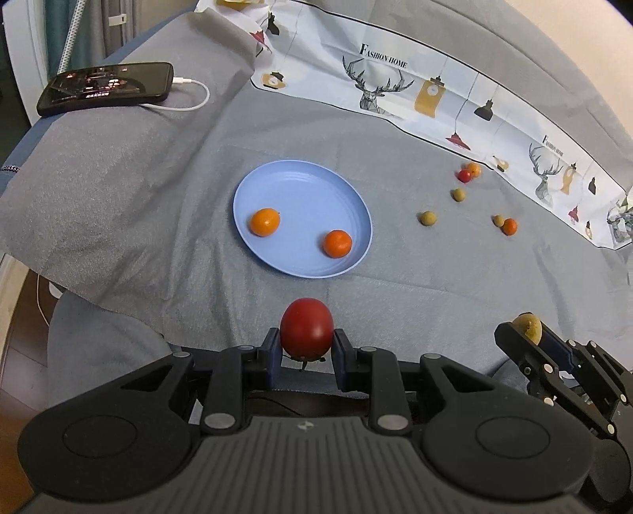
what depth is the red tomato at <307, 330> at Answer: 13.2 cm
From the camera, how far is the blue plate at <277, 178>? Answer: 41.5 cm
Please report the distance between the lens and the point at <520, 296>. Answer: 46.5 cm
